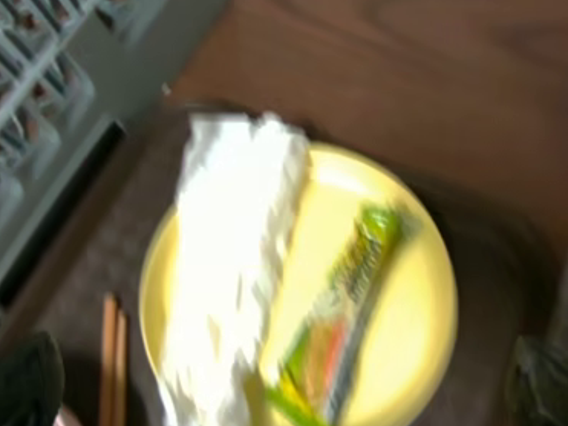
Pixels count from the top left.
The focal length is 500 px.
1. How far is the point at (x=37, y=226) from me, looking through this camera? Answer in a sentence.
From the lens, the point at (x=37, y=226) is about 327 millimeters away.
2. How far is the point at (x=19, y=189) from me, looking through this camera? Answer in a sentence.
From the lens, the point at (x=19, y=189) is about 305 millimeters away.
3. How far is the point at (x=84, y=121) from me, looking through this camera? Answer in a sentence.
From the lens, the point at (x=84, y=121) is about 329 millimeters away.
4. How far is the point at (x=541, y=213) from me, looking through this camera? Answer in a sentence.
From the lens, the point at (x=541, y=213) is about 310 millimeters away.
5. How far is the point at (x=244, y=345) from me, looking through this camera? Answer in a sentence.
From the lens, the point at (x=244, y=345) is about 290 millimeters away.
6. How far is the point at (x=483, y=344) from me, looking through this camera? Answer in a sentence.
From the lens, the point at (x=483, y=344) is about 287 millimeters away.
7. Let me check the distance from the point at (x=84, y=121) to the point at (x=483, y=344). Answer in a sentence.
Measured in 3D, the distance from the point at (x=84, y=121) to the point at (x=483, y=344) is 285 millimeters.
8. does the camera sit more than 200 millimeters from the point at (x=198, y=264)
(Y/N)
Y
